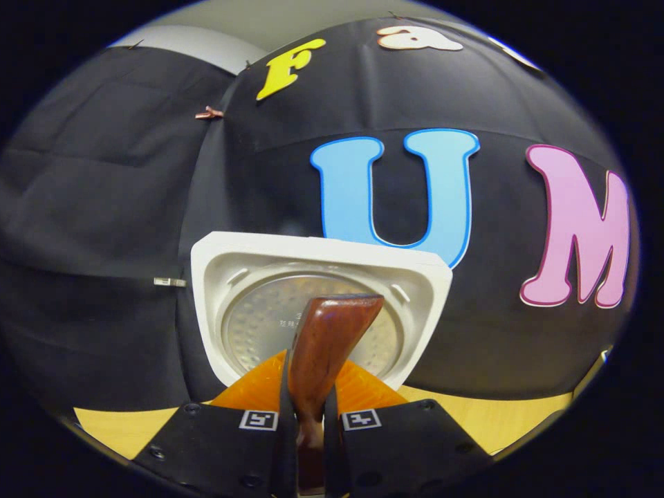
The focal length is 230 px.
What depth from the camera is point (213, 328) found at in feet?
0.543

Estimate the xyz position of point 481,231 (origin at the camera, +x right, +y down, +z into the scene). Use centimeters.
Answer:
(24.6, -3.4, 29.9)

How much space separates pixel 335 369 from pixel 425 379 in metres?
0.442

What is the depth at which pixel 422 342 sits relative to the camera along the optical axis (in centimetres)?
17.8

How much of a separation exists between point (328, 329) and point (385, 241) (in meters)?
0.319

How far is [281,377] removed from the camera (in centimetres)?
10.1

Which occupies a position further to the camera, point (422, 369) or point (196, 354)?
point (196, 354)

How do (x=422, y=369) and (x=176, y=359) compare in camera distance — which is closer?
(x=422, y=369)

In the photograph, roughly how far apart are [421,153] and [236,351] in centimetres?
41.0

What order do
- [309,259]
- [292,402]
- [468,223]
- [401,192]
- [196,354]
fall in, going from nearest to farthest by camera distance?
[292,402]
[309,259]
[468,223]
[401,192]
[196,354]

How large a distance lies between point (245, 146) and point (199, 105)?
37.7 centimetres

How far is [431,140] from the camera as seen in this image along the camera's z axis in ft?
0.997

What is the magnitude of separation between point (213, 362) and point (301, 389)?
0.494 feet

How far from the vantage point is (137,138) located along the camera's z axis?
1.410 ft

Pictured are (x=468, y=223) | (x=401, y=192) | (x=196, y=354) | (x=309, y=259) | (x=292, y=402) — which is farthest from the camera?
(x=196, y=354)

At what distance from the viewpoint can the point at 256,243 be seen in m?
0.152

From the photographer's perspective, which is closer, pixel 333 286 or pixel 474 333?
pixel 333 286

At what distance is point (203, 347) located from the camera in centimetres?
54.6

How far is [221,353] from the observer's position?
0.173 m

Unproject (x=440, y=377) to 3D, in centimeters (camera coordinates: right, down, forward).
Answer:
(25.2, 31.2, 36.1)

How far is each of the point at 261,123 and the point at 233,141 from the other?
0.422ft

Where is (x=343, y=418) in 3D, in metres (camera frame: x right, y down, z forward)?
(0.008, 0.076, 0.063)

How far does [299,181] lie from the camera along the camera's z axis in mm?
457
